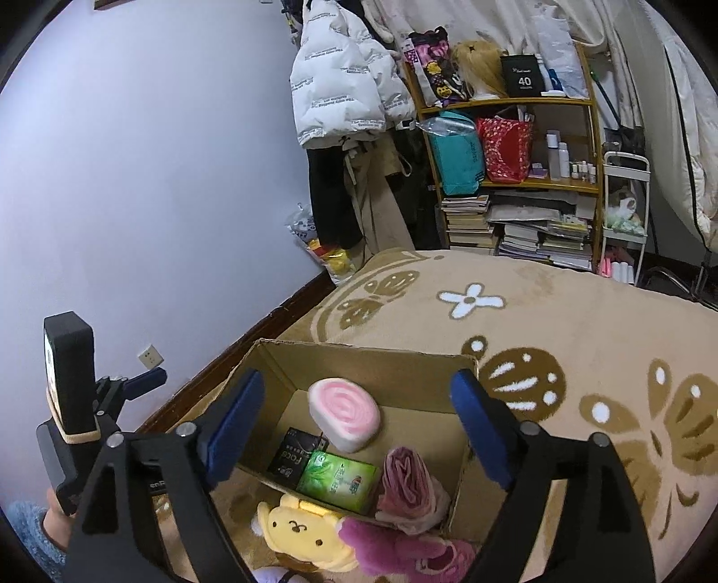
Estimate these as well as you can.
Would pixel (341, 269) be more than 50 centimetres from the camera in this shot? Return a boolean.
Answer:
true
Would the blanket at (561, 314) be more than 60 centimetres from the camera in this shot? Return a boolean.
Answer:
false
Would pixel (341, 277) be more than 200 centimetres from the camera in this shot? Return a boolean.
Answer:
false
